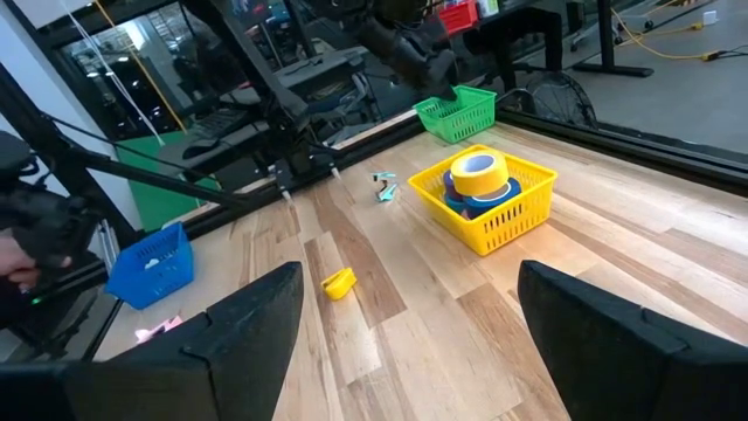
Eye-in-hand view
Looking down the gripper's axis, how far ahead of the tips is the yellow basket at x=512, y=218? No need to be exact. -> 26 centimeters
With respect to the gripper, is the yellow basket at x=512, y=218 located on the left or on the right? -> Right
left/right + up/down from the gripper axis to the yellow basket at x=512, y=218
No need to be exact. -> Right by 12 centimeters, then down by 9 centimeters
